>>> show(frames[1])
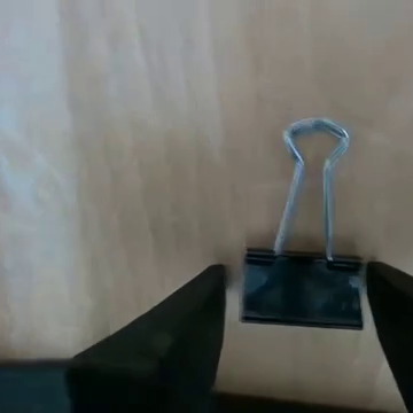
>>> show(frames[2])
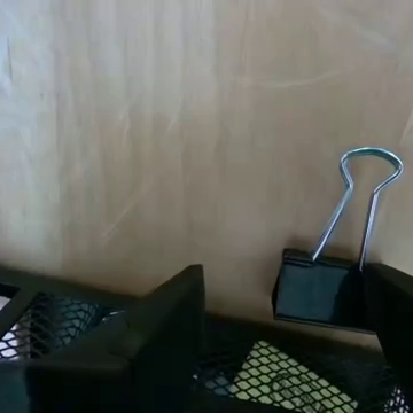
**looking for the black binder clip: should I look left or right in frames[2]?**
right

